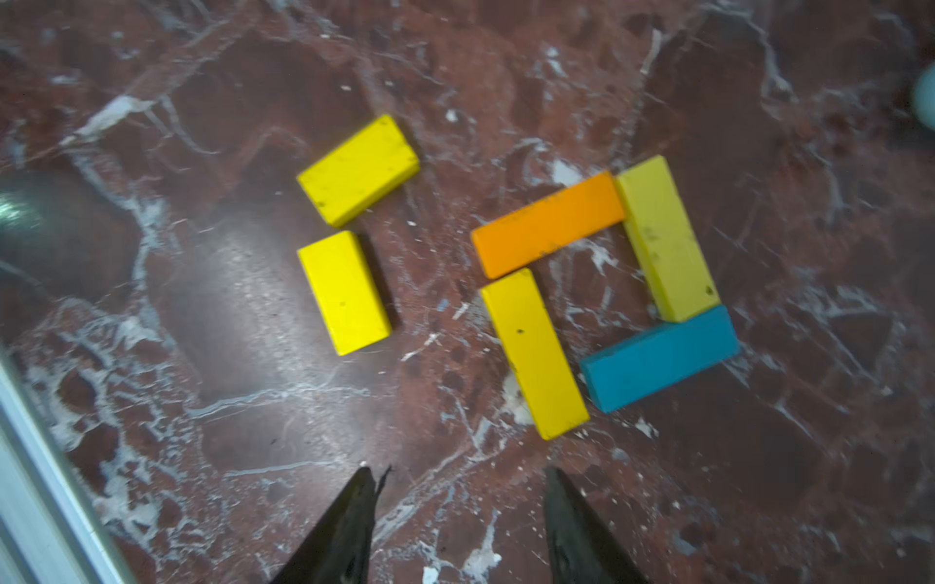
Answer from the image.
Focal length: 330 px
Does the TCP fall short of the teal bar after 4 centimetres along its heading?

yes

Is the teal bar on the gripper's right or left side?

I'd say right.

